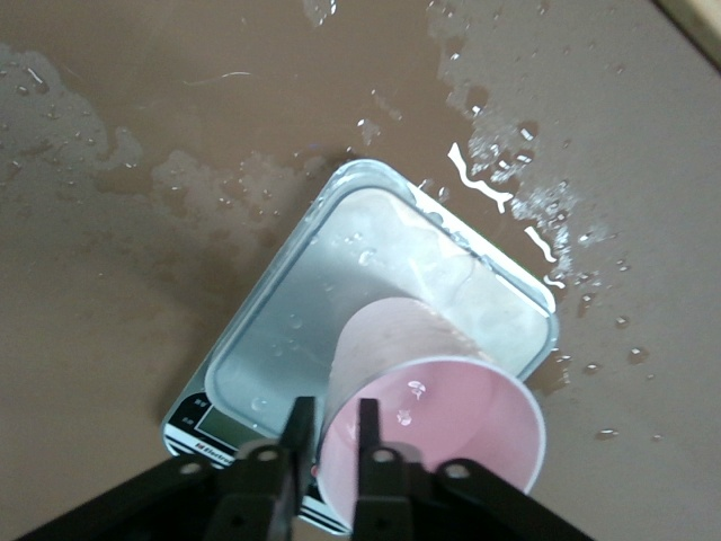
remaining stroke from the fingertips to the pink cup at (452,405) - 1.6 inches
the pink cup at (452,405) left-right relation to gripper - right
